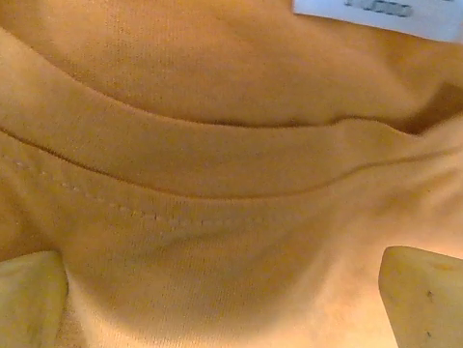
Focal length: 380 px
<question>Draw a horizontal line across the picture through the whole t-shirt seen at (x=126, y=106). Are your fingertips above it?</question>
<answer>no</answer>
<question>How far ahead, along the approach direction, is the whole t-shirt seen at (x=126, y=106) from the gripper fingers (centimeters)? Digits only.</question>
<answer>1.7</answer>
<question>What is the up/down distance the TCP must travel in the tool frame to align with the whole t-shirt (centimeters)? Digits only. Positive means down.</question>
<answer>-3.6</answer>
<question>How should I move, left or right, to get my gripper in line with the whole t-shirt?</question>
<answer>left</answer>
